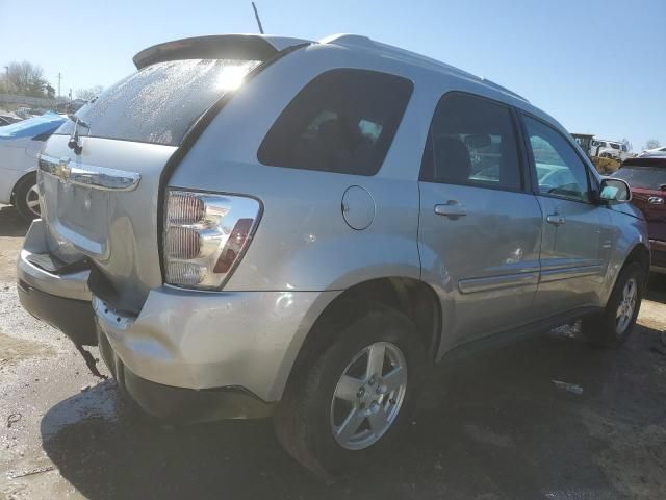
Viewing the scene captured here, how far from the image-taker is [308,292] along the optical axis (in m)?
2.08

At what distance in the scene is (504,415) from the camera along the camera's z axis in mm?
3385

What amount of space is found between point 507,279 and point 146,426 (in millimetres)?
2080

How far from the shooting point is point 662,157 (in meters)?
7.20

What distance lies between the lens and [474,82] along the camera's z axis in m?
3.11

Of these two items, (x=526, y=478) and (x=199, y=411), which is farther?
(x=526, y=478)

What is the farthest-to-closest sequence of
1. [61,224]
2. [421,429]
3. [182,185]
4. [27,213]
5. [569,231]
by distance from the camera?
1. [27,213]
2. [569,231]
3. [421,429]
4. [61,224]
5. [182,185]

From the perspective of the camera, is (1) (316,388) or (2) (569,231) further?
(2) (569,231)

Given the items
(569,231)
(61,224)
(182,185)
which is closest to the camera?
(182,185)

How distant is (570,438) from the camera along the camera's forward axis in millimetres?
3174

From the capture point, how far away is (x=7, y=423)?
283cm

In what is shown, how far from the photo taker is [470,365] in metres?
4.18

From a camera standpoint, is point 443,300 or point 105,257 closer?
point 105,257

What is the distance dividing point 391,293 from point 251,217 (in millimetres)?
965

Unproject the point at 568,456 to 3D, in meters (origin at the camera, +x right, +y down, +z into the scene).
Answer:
(1.24, 1.09, 2.96)

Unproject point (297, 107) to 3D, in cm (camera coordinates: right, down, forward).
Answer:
(-14, -56, 221)

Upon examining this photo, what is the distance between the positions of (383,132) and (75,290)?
1.51 meters

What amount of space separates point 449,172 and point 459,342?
907 mm

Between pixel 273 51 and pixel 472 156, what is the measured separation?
4.09 ft

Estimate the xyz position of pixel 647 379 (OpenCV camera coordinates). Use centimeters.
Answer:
(234, 96, 420)

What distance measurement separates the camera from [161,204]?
1992 mm

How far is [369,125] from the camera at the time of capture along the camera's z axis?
248 cm

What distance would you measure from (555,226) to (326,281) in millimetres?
1956
